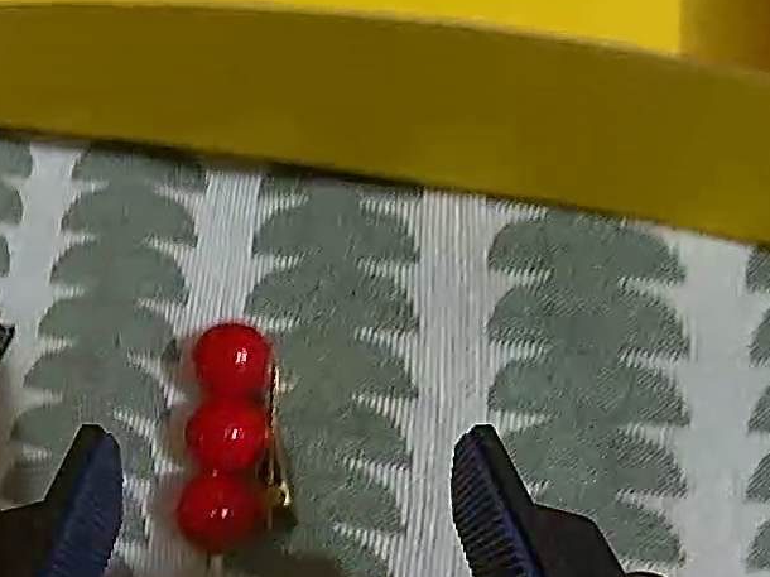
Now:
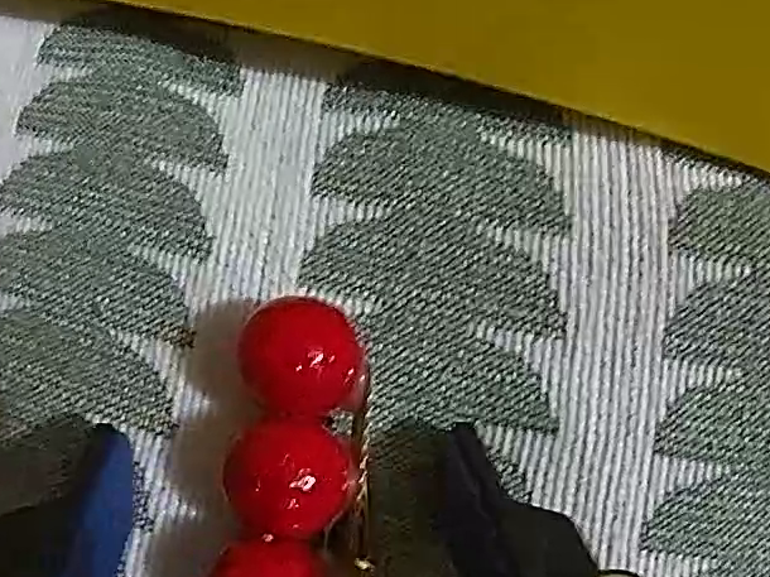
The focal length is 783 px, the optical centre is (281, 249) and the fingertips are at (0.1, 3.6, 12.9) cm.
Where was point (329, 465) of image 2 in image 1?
[253, 425]
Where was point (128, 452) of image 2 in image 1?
[113, 450]
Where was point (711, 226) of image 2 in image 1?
[519, 246]
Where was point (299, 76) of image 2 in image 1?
[244, 175]
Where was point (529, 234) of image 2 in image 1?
[392, 265]
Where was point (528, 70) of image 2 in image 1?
[380, 158]
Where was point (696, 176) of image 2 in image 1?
[510, 213]
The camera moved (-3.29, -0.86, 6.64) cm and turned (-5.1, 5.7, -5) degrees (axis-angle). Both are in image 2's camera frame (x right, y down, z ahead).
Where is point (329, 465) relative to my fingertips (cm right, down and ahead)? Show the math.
In image 1: (253, 425)
Lens distortion: small
Without the rotation = (253, 425) rotated by (5.1, -5.7, 5) degrees = (163, 348)
Shift in x = 163 - 329 = -166 px
Pixels from centre = 163 - 281 = -118 px
Depth = (focal length · move right - pixels from centre · move ahead) / shift = (783 · (-3.29) - (-118) · 6.64) / (-166) = (-2576.07 - (-783.52)) / (-166) = -1792.55 / (-166) = 10.8 cm
Right of the camera = (x - centre x) · depth / focal length = (329 - 281) · 10.8 / 783 = 0.7 cm
Down from the camera = (y - centre y) · depth / focal length = (465 - 249) · 10.8 / 783 = 3.0 cm
Offset = (right, down, depth) - fingertips = (0.7, 3.0, 10.8) - (0.1, 3.6, 12.9) = (0.6, -0.6, -2.1) cm
Between the fingers? maybe
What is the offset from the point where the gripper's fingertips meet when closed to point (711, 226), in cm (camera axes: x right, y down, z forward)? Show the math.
In image 1: (519, 246)
Lens distortion: too large to triangulate
Depth by eye ≈ 11.7 cm
Right of the camera ≈ 7.2 cm
Down from the camera ≈ -0.4 cm
Offset = (right, down, depth) - fingertips = (7.2, -0.4, 11.7) - (0.1, 3.6, 12.9) = (7.1, -4.0, -1.2) cm
Between the fingers? no
